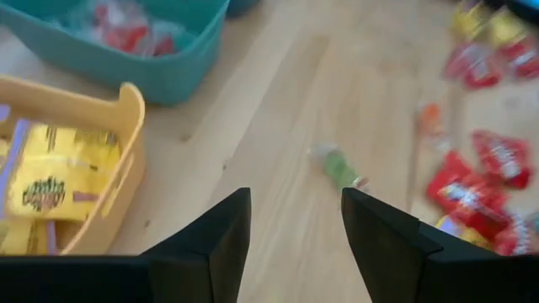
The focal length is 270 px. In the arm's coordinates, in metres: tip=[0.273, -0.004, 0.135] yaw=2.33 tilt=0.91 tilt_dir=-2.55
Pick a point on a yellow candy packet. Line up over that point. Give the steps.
Yellow candy packet: pixel (62, 158)
Going straight down, the gripper lands at: (247, 262)
Offset right in the image ≈ -0.151 m
Offset up in the image ≈ 0.063 m
Image right, in the arm's axes = (cos(yaw), sin(yaw)) = (cos(2.33), sin(2.33)) = (-0.688, 0.725)
Image up, in the arm's axes = (-sin(yaw), cos(yaw)) = (-0.725, -0.688)
Move = offset right × image right + offset up × image up = -0.151 × (-0.688, 0.725) + 0.063 × (-0.725, -0.688) = (0.058, -0.153) m
Goal = tip + move = (0.273, -0.004) + (0.058, -0.153) = (0.331, -0.157) m
Distance to move = √(0.058² + (-0.153)²) = 0.164 m
Lined up before the move (within 0.02 m)? 0.164 ≥ 0.02, so no
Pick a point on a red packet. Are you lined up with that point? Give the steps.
Red packet: pixel (502, 151)
Going straight down, the gripper lands at: (247, 262)
Offset right in the image ≈ 0.311 m
Offset up in the image ≈ 0.139 m
Image right, in the arm's axes = (cos(yaw), sin(yaw)) = (cos(2.33), sin(2.33)) = (-0.688, 0.725)
Image up, in the arm's axes = (-sin(yaw), cos(yaw)) = (-0.725, -0.688)
Move = offset right × image right + offset up × image up = 0.311 × (-0.688, 0.725) + 0.139 × (-0.725, -0.688) = (-0.315, 0.130) m
Goal = tip + move = (0.273, -0.004) + (-0.315, 0.130) = (-0.042, 0.126) m
Distance to move = √((-0.315)² + 0.130²) = 0.341 m
Lined up (within 0.02 m)? 0.341 ≥ 0.02, so no
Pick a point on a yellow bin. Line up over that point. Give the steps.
Yellow bin: pixel (40, 102)
Going straight down, the gripper lands at: (247, 262)
Offset right in the image ≈ -0.185 m
Offset up in the image ≈ 0.113 m
Image right, in the arm's axes = (cos(yaw), sin(yaw)) = (cos(2.33), sin(2.33)) = (-0.688, 0.725)
Image up, in the arm's axes = (-sin(yaw), cos(yaw)) = (-0.725, -0.688)
Move = offset right × image right + offset up × image up = -0.185 × (-0.688, 0.725) + 0.113 × (-0.725, -0.688) = (0.045, -0.212) m
Goal = tip + move = (0.273, -0.004) + (0.045, -0.212) = (0.318, -0.216) m
Distance to move = √(0.045² + (-0.212)²) = 0.217 m
Lined up before the move (within 0.02 m)? 0.217 ≥ 0.02, so no
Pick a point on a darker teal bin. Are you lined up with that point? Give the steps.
Darker teal bin: pixel (167, 77)
Going straight down, the gripper lands at: (247, 262)
Offset right in the image ≈ -0.086 m
Offset up in the image ≈ 0.142 m
Image right, in the arm's axes = (cos(yaw), sin(yaw)) = (cos(2.33), sin(2.33)) = (-0.688, 0.725)
Image up, in the arm's axes = (-sin(yaw), cos(yaw)) = (-0.725, -0.688)
Move = offset right × image right + offset up × image up = -0.086 × (-0.688, 0.725) + 0.142 × (-0.725, -0.688) = (-0.044, -0.160) m
Goal = tip + move = (0.273, -0.004) + (-0.044, -0.160) = (0.229, -0.164) m
Distance to move = √((-0.044)² + (-0.160)²) = 0.166 m
Lined up (within 0.02 m)? 0.166 ≥ 0.02, so no
